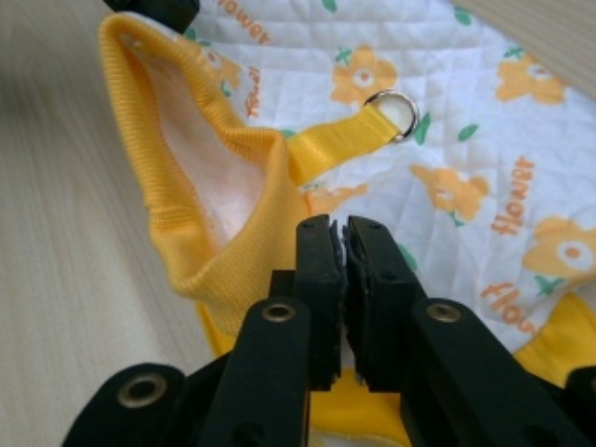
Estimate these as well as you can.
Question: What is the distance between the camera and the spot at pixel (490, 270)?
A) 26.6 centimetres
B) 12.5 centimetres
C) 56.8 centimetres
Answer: B) 12.5 centimetres

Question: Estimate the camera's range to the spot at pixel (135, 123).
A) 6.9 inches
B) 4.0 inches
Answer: B) 4.0 inches

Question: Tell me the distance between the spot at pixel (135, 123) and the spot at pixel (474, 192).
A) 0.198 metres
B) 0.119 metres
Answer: B) 0.119 metres

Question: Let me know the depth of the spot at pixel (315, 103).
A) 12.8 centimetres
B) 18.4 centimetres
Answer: B) 18.4 centimetres

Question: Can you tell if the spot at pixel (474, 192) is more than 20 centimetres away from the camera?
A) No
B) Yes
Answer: A) No

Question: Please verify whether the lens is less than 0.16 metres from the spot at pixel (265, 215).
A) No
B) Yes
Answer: B) Yes

